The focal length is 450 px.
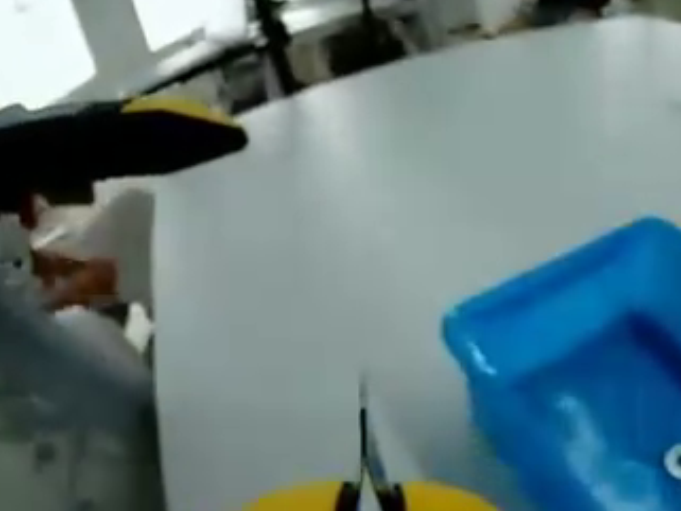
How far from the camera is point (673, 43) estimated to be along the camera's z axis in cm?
58.7

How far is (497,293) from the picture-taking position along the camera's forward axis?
0.543 feet

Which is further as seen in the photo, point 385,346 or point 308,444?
point 385,346

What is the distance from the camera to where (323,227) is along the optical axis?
34.2 centimetres

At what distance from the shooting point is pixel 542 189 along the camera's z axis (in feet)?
1.010

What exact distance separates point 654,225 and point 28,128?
10.54 inches

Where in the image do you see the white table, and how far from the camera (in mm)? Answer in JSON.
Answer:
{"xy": [321, 268], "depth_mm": 300}

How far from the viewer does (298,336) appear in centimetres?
25.3

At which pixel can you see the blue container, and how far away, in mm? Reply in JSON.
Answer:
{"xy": [531, 355], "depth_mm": 181}

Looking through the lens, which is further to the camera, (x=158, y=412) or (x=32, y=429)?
(x=158, y=412)

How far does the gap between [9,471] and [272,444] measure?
0.136m

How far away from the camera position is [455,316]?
0.160m

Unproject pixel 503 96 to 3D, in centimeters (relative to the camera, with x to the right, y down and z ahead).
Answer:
(19.3, -19.2, 48.9)

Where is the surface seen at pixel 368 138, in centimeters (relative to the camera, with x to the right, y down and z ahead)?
(2.9, -12.5, 47.0)

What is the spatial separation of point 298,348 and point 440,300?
0.084 meters

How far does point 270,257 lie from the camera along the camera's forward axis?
1.073ft

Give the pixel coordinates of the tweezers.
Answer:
(365, 450)

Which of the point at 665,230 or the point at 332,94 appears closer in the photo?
the point at 665,230

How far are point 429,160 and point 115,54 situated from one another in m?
4.120

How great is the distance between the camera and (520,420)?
0.122 meters
